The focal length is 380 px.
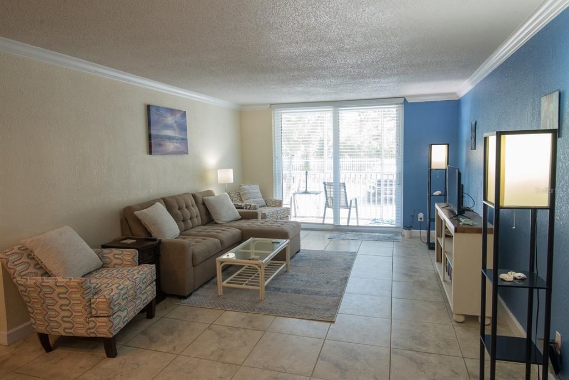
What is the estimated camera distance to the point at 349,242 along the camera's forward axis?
6.06 metres

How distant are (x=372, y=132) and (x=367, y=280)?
3.27 meters

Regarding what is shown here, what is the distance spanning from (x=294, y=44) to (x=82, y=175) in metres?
2.39

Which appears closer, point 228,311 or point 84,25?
point 84,25

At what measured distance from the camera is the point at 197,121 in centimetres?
580

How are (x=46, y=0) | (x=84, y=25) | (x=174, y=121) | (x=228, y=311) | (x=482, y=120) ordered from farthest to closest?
(x=174, y=121)
(x=482, y=120)
(x=228, y=311)
(x=84, y=25)
(x=46, y=0)

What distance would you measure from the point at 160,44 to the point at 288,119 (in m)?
4.27

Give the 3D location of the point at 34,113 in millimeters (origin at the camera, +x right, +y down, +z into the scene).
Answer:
(-2126, -651, 3213)

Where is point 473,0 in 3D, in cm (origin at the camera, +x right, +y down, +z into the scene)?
(115, -115, 229)

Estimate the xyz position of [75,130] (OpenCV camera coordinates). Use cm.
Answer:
(-201, -57, 365)

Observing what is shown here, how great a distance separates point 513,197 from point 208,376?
7.06 feet

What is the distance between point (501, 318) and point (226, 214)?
140 inches

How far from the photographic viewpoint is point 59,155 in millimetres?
3457

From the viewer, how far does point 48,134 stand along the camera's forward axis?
132 inches

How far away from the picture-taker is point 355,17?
2.54 meters

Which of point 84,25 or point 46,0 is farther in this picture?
point 84,25

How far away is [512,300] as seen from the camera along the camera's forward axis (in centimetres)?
319

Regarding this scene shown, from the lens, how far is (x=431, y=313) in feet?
11.1

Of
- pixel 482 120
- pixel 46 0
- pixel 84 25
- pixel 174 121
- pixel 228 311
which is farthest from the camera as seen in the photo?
pixel 174 121

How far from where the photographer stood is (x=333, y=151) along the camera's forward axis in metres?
6.96

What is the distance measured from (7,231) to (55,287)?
2.55 ft

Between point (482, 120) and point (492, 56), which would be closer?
point (492, 56)

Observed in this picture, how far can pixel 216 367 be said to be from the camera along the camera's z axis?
8.54 ft
